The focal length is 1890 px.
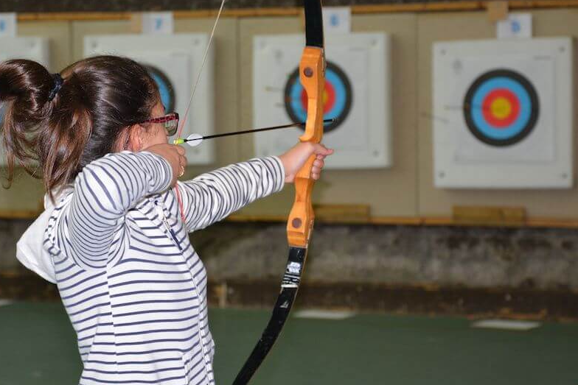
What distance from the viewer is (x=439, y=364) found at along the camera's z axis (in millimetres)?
5606

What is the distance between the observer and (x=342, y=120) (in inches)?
282

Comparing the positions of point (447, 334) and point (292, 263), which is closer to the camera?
point (292, 263)

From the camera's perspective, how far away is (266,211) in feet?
23.5

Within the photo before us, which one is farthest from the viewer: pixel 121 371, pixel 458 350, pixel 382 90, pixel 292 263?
pixel 382 90

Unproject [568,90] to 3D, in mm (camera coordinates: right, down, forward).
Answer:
(988, -359, 6676)

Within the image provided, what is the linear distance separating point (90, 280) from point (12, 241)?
591 centimetres

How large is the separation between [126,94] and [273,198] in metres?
4.82

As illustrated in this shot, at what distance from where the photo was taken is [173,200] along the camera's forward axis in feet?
7.66

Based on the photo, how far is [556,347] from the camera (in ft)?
19.7

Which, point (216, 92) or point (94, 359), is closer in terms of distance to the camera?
point (94, 359)

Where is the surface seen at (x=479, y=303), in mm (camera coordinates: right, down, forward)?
(700, 409, 6954)

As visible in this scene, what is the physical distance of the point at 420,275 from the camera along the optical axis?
7.19m

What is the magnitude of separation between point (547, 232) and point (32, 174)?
474 cm

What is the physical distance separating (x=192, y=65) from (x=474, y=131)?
1177 millimetres

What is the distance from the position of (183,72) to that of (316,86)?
4.39m

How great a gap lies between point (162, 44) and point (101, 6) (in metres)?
0.42

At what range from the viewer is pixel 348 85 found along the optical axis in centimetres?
713

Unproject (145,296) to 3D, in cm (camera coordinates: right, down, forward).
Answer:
(-17, 12, 218)

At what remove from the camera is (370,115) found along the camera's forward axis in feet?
23.2

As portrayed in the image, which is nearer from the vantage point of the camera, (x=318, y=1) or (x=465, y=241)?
(x=318, y=1)

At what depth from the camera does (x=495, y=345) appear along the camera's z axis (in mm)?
6067

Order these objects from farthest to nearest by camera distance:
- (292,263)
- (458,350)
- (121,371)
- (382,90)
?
(382,90)
(458,350)
(292,263)
(121,371)
